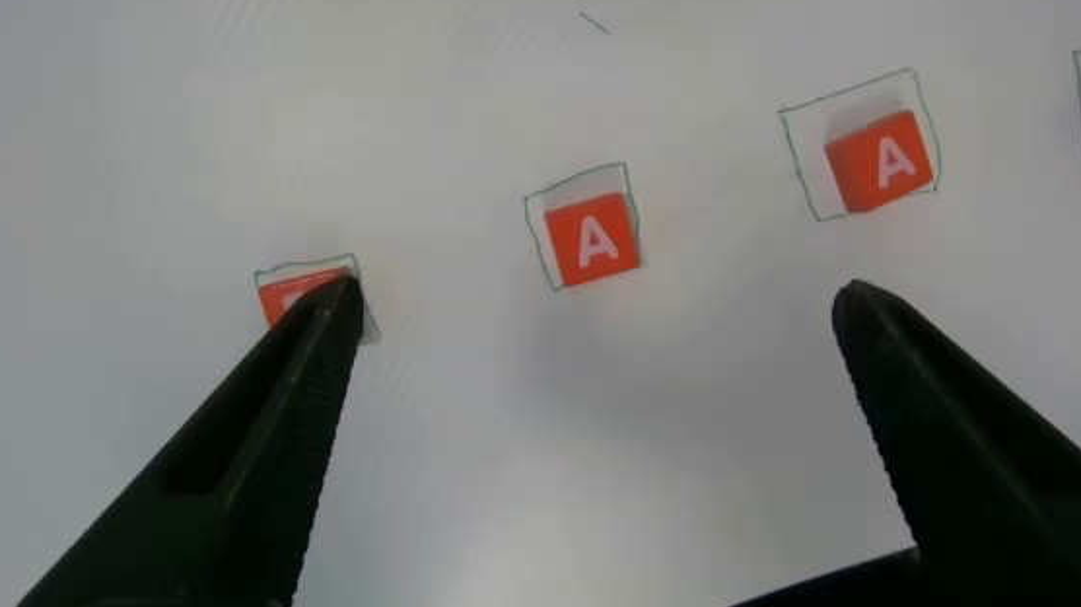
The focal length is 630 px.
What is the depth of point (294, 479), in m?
0.091
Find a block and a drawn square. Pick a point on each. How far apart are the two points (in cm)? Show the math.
Block: pixel (877, 158), depth ~ 23.6 cm
Drawn square: pixel (817, 121), depth ~ 24.7 cm
Gap across the image ~ 2.5 cm
Depth gap = 24.7 - 23.6 = 1.1 cm
Straight-line distance = sqrt(gap across the image**2 + depth gap**2) = sqrt(2.5**2 + 1.1**2) = 2.7 cm
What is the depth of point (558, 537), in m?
0.271
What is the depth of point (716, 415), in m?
0.266
